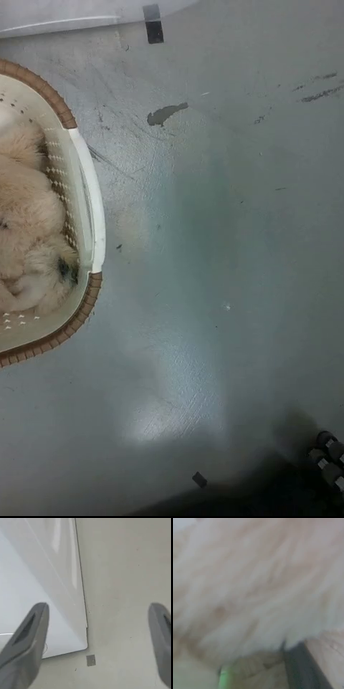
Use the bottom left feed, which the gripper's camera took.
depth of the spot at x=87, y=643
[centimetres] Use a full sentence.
The camera is separated from the spot at x=87, y=643 by 44.2 centimetres.
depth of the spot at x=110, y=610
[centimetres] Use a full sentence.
The camera is separated from the spot at x=110, y=610 by 51.2 centimetres.
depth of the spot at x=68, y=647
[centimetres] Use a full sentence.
The camera is separated from the spot at x=68, y=647 by 42.6 centimetres.
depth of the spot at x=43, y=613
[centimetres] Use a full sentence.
The camera is separated from the spot at x=43, y=613 by 10.1 centimetres.
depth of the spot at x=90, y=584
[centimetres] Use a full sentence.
The camera is separated from the spot at x=90, y=584 by 56.5 centimetres.
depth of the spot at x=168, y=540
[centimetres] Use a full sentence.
The camera is separated from the spot at x=168, y=540 by 56.7 centimetres.
